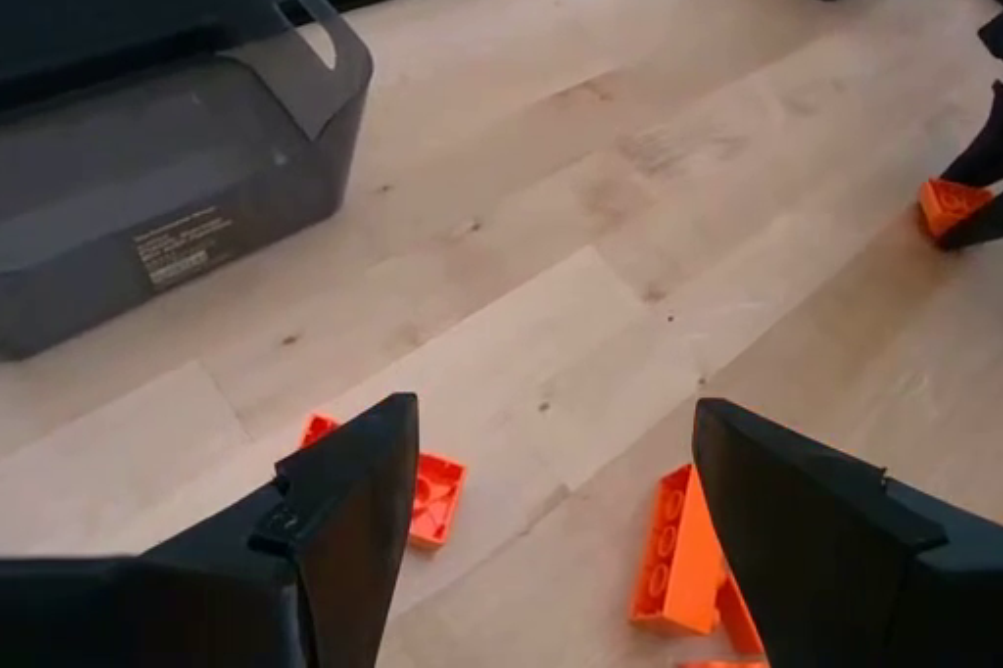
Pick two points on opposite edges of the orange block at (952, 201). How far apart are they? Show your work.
True size ≈ 3.1 cm
Edge pixels: (936, 179), (965, 219)
Size in the image = √((965 - 936)² + (219 - 179)²) = 49 px
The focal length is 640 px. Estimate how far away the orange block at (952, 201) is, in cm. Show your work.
Depth = focal length × true size / size in the image = 640 × 3.1 / 49 = 40.5 cm
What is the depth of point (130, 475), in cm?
24.6
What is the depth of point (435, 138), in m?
0.357
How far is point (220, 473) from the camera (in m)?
0.254
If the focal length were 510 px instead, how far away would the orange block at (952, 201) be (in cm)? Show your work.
Depth = focal length × true size / size in the image = 510 × 3.1 / 49 = 32.3 cm
